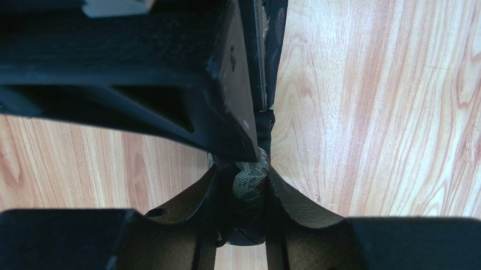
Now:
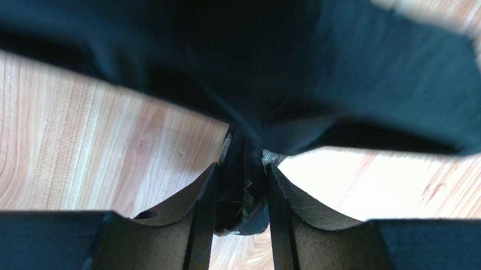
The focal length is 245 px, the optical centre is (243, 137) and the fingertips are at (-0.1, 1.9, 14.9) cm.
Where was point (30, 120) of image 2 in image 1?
[56, 175]
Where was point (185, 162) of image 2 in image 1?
[175, 192]
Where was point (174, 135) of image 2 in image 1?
[156, 172]
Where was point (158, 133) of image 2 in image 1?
[144, 174]
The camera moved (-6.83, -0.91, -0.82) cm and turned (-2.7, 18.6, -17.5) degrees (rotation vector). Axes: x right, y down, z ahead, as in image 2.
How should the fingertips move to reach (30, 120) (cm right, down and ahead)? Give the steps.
In image 1: (56, 175)
Lens distortion: small
With the camera's turn undone = (56, 175) rotated by (2.7, -18.6, 17.5) degrees = (-121, 79)
Shift in x = -121 - 30 = -151 px
Pixels from centre = -121 - 243 = -364 px
Depth = (focal length * move right - pixels from centre * move ahead) / shift = (245 * (-6.83) - (-364) * (-0.82)) / (-151) = (-1673.35 - 298.48) / (-151) = -1971.83 / (-151) = 13.1 cm
Right of the camera ≈ -11.6 cm
Down from the camera ≈ -0.9 cm
Offset = (right, down, depth) - fingertips = (-11.6, -0.9, 13.1) - (-0.1, 1.9, 14.9) = (-11.5, -2.8, -1.8) cm
Between the fingers? no
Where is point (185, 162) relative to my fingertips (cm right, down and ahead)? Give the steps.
In image 1: (175, 192)
Lens distortion: small
With the camera's turn undone = (175, 192) rotated by (2.7, -18.6, 17.5) degrees = (64, 148)
Shift in x = 64 - 185 = -121 px
Pixels from centre = 64 - 243 = -179 px
Depth = (focal length * move right - pixels from centre * move ahead) / shift = (245 * (-6.83) - (-179) * (-0.82)) / (-121) = (-1673.35 - 146.78) / (-121) = -1820.13 / (-121) = 15.0 cm
Right of the camera = (x - centre x) * depth / focal length = (185 - 243) * 15.0 / 245 = -3.6 cm
Down from the camera = (y - centre y) * depth / focal length = (162 - 137) * 15.0 / 245 = 1.5 cm
Offset = (right, down, depth) - fingertips = (-3.6, 1.5, 15.0) - (-0.1, 1.9, 14.9) = (-3.5, -0.4, 0.1) cm
Between the fingers? maybe
